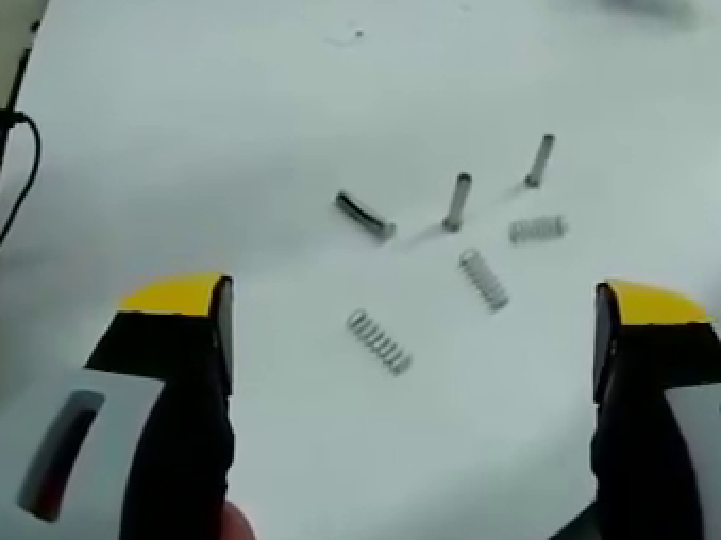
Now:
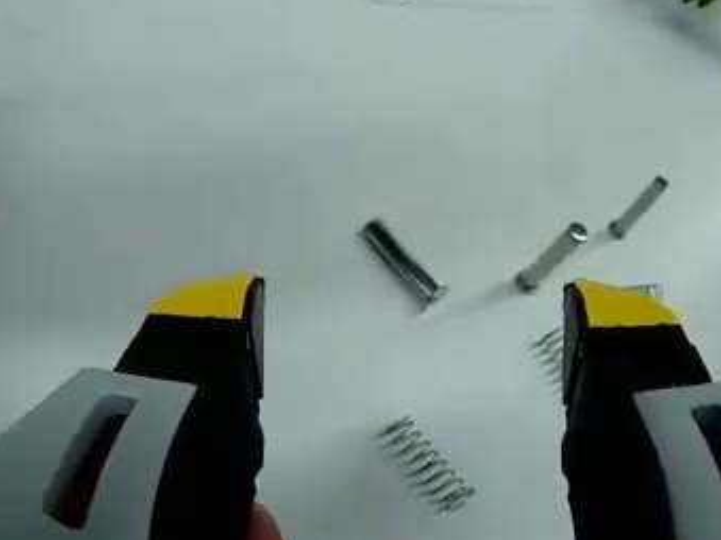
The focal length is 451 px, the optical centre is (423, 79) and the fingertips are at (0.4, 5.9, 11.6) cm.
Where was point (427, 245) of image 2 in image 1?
[381, 201]
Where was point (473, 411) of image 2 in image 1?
[415, 307]
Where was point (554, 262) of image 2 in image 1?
[461, 206]
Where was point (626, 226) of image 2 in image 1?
[538, 177]
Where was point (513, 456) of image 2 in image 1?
[446, 334]
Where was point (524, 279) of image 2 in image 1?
[449, 222]
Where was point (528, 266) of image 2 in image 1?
[448, 213]
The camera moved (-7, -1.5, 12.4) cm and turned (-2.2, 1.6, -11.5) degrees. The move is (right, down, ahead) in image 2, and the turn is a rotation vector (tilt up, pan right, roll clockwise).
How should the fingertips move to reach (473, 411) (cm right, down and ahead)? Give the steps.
Same point in image 1: (415, 307)
Lens distortion: too large to triangulate
Depth ~ 17.6 cm
Right of the camera ~ 2.4 cm
Down from the camera ~ 16.2 cm
Offset = (right, down, depth) - fingertips = (2.4, 16.2, 17.6) - (0.4, 5.9, 11.6) = (2.0, 10.3, 6.0) cm
Would closing now pinch that exact spot? no
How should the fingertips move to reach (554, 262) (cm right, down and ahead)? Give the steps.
Same point in image 1: (461, 206)
Lens distortion: too large to triangulate
Depth ~ 22.7 cm
Right of the camera ~ 7.2 cm
Down from the camera ~ 10.1 cm
Offset = (right, down, depth) - fingertips = (7.2, 10.1, 22.7) - (0.4, 5.9, 11.6) = (6.8, 4.2, 11.1) cm
Would closing now pinch that exact spot? no
